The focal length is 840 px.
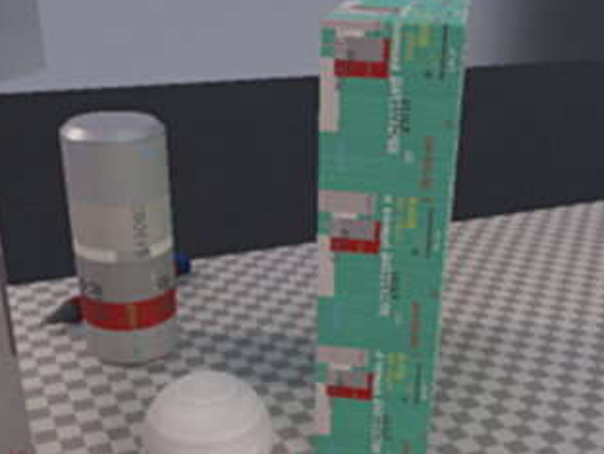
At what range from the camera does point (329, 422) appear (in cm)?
38.7

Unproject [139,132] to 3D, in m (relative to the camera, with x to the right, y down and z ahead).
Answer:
(-0.082, -0.047, 0.439)

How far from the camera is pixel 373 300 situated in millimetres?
361

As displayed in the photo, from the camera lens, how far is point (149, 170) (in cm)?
44.6

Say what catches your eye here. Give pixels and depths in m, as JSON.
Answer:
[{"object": "box", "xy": [384, 217], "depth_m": 0.347}, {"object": "can", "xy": [122, 234], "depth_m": 0.448}]

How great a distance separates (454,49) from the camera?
0.320 meters

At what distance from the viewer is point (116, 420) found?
0.428 metres

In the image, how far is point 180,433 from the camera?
340 mm

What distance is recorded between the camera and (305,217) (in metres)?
2.799

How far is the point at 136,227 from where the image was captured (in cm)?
44.9

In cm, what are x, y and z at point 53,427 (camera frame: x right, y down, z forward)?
(-12.5, 10.1, 42.2)
